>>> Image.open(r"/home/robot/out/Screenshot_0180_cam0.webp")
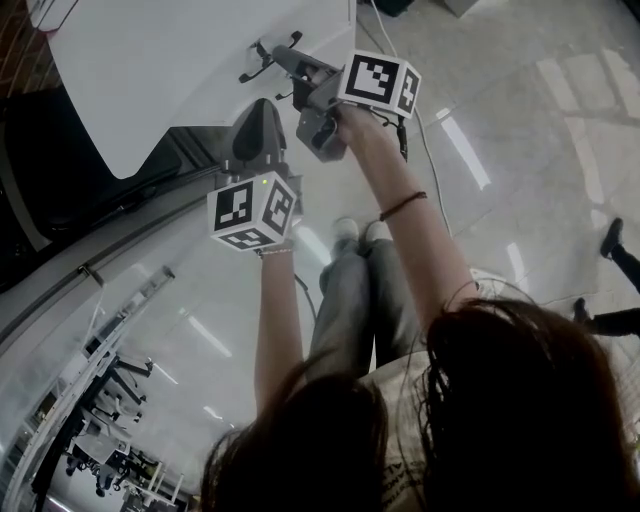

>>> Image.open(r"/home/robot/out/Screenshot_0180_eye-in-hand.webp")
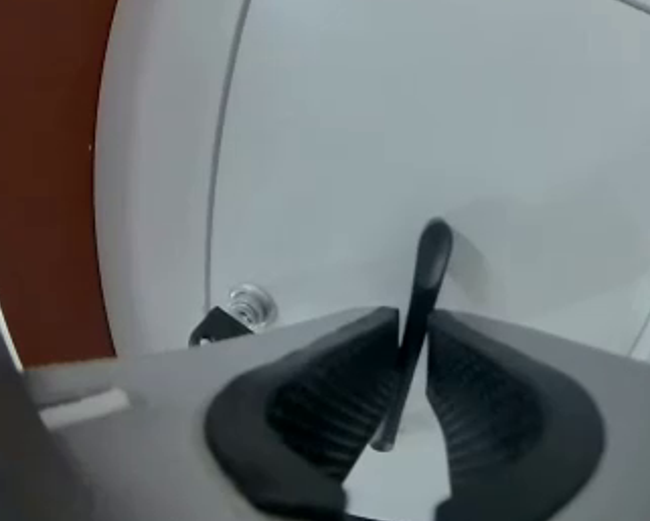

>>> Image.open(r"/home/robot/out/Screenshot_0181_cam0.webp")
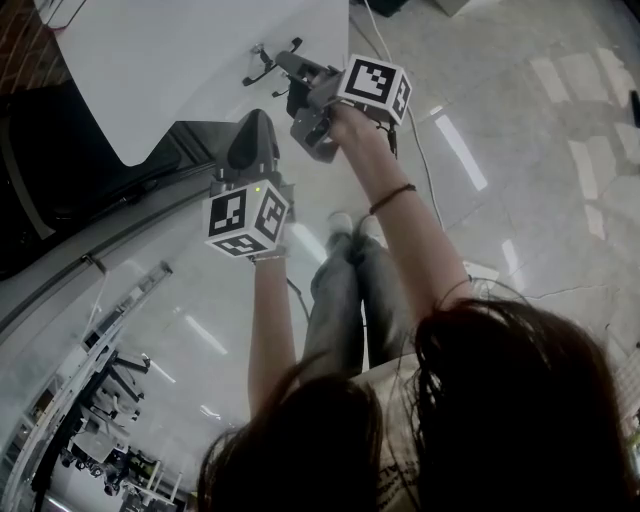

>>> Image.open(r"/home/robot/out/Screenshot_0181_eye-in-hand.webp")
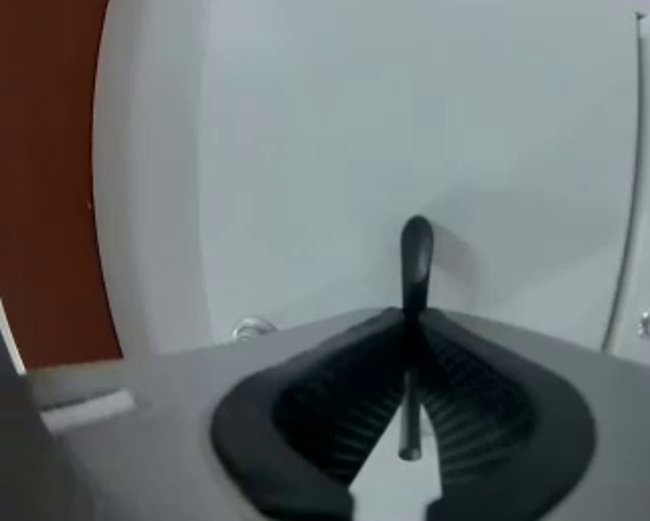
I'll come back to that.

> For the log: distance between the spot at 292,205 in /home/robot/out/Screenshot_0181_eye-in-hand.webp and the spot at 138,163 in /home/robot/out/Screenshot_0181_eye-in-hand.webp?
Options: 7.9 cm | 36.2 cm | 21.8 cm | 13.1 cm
7.9 cm
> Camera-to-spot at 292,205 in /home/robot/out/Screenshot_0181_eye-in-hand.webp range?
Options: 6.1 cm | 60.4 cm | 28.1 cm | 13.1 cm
13.1 cm
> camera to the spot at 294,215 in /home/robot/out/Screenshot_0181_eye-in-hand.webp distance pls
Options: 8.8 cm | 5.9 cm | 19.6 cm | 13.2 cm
13.2 cm
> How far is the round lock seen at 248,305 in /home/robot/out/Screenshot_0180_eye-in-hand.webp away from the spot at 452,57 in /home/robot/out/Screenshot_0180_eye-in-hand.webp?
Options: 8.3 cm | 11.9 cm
11.9 cm
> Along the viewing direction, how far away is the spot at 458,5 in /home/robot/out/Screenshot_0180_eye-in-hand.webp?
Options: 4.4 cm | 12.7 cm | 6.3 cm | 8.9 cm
6.3 cm
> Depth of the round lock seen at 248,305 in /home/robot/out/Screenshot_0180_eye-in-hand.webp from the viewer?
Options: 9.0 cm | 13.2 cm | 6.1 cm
13.2 cm
